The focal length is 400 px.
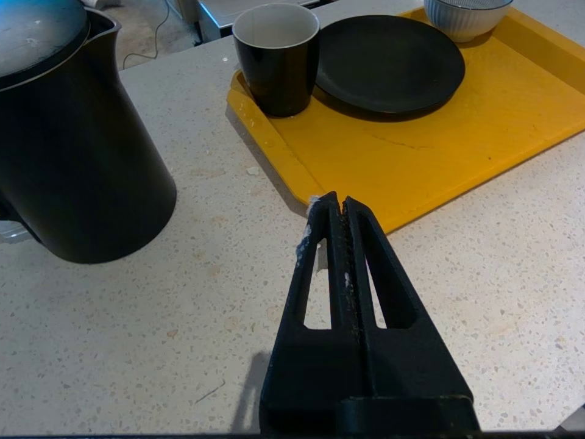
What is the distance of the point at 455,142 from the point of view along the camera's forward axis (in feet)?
1.448

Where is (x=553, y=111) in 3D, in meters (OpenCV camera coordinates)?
(0.312, -0.129, 0.466)

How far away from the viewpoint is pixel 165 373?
0.306m

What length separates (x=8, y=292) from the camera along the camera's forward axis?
1.153 ft

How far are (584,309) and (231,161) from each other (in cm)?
35.8

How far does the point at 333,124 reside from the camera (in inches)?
18.24

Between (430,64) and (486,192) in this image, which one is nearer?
(486,192)

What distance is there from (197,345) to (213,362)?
2.0cm

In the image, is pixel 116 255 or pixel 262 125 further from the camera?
pixel 262 125

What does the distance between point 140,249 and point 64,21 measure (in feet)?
0.631

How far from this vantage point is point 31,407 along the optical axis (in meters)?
0.294

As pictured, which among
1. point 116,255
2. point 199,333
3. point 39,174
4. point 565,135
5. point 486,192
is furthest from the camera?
point 565,135

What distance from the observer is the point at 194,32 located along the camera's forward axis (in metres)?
2.024

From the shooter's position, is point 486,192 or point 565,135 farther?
point 565,135

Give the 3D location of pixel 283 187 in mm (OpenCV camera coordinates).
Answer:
(-9, -33, 412)

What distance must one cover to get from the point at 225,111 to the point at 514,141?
1.104 ft

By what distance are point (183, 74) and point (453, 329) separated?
1.475 feet

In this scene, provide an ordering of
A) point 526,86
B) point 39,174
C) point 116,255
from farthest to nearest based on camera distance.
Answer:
point 526,86
point 116,255
point 39,174

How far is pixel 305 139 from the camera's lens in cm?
45.0

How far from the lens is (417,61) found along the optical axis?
0.513m

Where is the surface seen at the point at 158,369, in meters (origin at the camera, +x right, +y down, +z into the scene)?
(-0.104, 0.116, 0.308)

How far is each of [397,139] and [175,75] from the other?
0.303m

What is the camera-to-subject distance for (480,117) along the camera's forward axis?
1.519 ft
